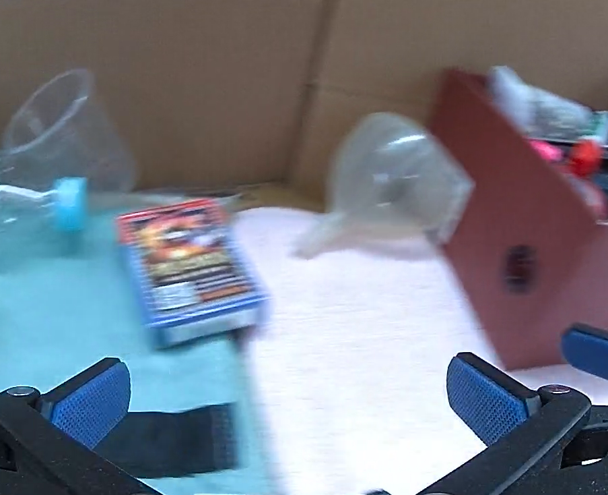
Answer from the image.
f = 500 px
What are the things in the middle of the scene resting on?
Teal and white cloths
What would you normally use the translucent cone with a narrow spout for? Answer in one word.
Pouring
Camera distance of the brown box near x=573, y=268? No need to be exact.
22 centimeters
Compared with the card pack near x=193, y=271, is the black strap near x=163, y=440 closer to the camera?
yes
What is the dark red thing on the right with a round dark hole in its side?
It is a dark red box with various items inside it.
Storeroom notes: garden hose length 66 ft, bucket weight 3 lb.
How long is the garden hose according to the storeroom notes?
The garden hose is 66 ft long.
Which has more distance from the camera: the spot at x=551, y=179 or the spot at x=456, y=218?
the spot at x=456, y=218
